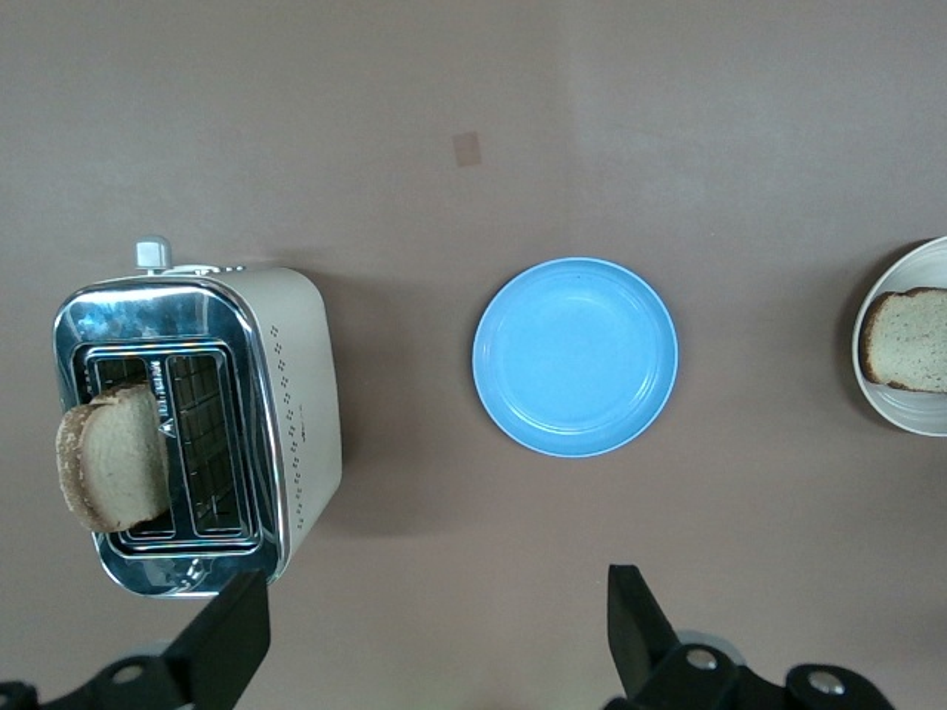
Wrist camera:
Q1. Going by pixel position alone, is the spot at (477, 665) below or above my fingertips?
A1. below

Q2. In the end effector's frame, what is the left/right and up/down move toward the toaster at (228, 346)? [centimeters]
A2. 16.5 cm to the left and 5.2 cm up

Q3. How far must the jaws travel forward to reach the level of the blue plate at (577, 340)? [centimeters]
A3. 41.1 cm

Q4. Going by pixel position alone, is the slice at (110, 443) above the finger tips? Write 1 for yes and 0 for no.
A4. 1

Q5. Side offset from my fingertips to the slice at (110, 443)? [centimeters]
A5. 24.4 cm to the left

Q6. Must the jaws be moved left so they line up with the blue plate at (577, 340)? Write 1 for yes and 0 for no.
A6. 0

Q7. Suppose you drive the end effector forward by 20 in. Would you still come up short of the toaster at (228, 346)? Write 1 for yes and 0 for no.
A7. 0

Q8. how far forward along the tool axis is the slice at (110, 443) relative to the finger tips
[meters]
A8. 0.228 m

